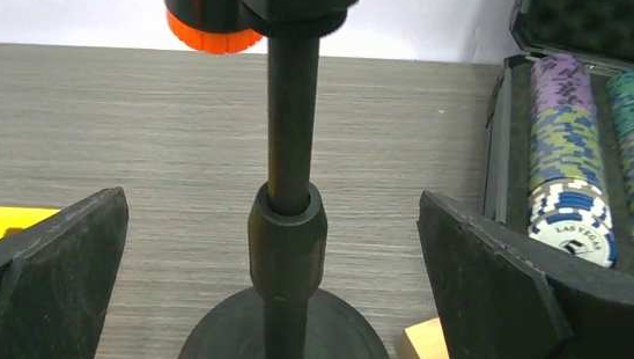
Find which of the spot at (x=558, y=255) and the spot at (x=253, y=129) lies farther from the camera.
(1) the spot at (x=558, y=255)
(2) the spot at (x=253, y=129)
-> (2) the spot at (x=253, y=129)
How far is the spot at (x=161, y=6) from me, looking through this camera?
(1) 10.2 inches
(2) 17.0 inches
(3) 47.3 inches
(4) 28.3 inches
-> (2) 17.0 inches
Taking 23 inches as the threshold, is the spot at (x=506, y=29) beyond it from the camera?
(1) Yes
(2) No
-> (2) No
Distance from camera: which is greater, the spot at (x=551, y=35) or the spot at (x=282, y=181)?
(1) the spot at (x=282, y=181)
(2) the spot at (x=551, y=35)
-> (2) the spot at (x=551, y=35)
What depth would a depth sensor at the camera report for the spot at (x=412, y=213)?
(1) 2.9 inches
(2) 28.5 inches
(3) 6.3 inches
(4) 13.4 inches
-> (4) 13.4 inches
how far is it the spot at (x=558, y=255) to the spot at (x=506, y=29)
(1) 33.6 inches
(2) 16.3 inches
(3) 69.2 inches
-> (2) 16.3 inches
